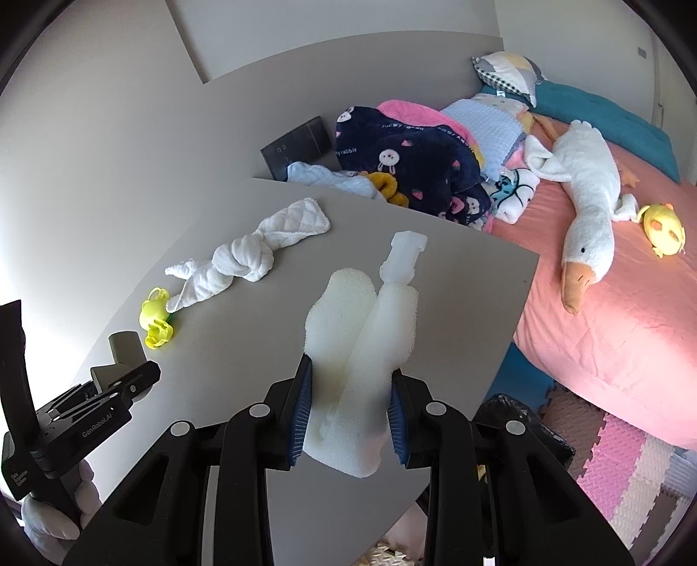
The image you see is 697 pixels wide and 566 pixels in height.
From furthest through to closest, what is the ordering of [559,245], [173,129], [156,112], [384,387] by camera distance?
1. [559,245]
2. [173,129]
3. [156,112]
4. [384,387]

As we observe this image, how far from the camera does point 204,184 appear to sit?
0.403 metres

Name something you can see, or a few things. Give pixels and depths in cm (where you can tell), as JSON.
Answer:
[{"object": "bed", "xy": [610, 283]}, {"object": "navy blanket", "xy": [410, 166], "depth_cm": 41.4}, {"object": "knotted white cloth", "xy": [244, 261], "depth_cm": 25.2}, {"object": "white goose plush", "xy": [588, 192]}]

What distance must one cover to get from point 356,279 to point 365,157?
43.5 centimetres

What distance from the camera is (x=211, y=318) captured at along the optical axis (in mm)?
265

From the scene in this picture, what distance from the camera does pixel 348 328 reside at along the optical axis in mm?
116

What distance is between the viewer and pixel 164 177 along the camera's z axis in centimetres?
33.9

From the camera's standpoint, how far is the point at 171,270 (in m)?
0.255

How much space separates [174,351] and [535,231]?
0.760 m

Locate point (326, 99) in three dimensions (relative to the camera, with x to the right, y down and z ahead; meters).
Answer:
(-0.051, -0.449, 0.501)

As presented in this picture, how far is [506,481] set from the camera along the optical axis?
0.158ft

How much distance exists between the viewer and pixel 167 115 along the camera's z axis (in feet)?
0.938

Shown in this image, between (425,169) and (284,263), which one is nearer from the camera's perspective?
(284,263)

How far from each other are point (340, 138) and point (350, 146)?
0.037 metres

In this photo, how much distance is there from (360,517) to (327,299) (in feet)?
0.474

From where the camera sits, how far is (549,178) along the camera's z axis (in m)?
0.563

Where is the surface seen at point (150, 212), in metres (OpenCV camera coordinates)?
(-0.332, -0.136, 0.345)

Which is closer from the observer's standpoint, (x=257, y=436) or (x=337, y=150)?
(x=257, y=436)
